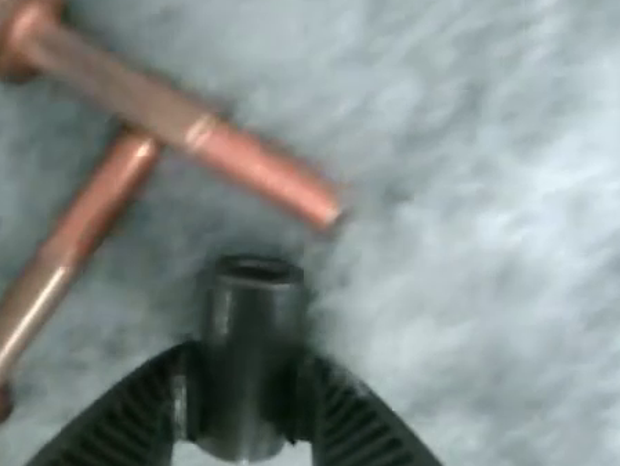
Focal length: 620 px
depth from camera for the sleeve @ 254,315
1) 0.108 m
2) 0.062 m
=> 1)
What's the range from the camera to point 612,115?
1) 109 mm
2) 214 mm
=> 1)
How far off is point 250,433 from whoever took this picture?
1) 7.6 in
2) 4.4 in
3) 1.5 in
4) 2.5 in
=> 2)
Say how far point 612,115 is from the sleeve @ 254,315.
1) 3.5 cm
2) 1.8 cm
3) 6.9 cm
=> 3)
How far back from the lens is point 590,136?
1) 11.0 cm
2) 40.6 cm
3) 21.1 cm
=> 1)
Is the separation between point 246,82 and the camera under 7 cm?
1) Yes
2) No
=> 2)
